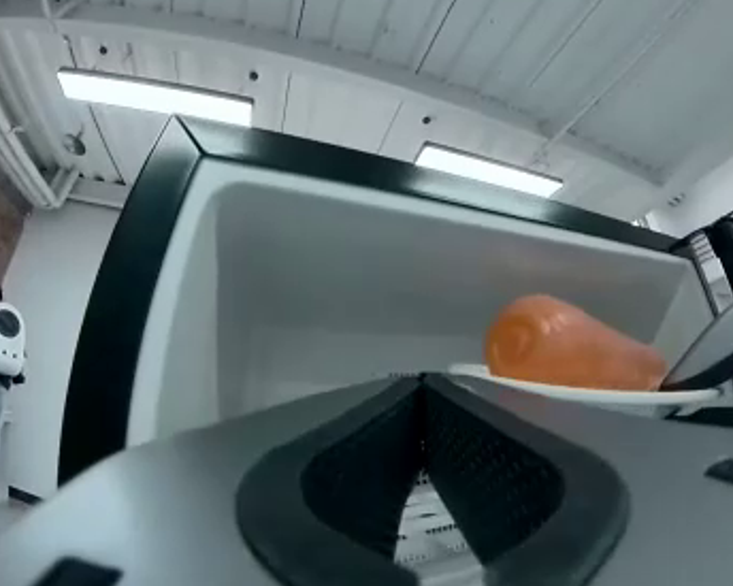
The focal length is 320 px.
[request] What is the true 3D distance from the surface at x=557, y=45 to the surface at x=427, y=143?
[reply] 101 centimeters
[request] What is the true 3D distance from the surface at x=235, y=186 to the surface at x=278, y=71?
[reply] 202 centimeters
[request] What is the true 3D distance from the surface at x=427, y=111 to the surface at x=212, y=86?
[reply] 142 centimeters
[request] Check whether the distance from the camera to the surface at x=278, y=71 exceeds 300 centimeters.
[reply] No
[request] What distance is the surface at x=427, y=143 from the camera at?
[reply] 173 centimeters
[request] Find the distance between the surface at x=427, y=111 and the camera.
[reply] 187 centimeters
